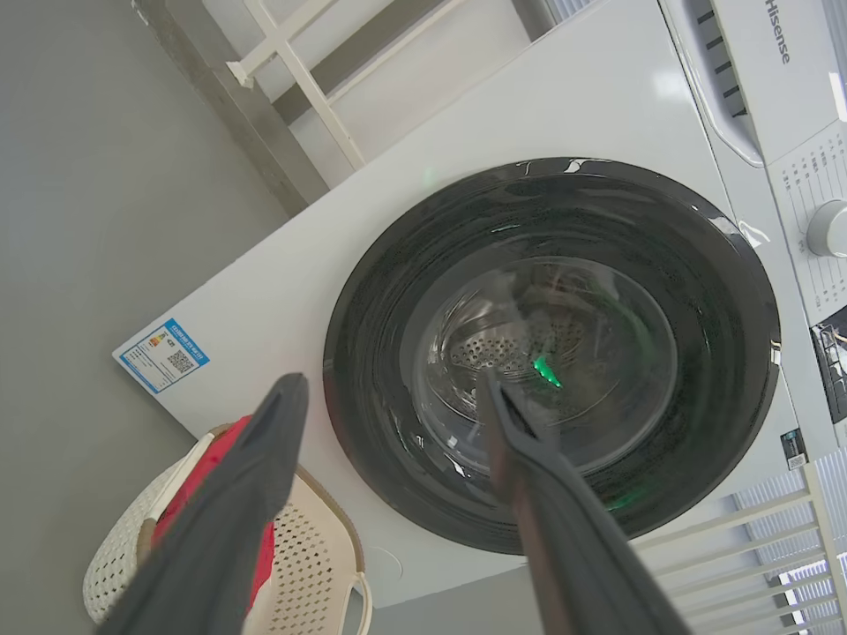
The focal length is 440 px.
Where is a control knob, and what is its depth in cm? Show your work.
Pixel: (832, 227)
Opposite edges: (835, 199), (835, 257)
Size in pixels = 257 - 199 = 58 px
Actual size: about 5.3 cm
Distance = focal length * actual size / size in pixels = 440 * 5.3 / 58 = 40.2 cm
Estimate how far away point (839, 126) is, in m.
0.366
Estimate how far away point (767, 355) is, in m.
0.396
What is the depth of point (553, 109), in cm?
36.0
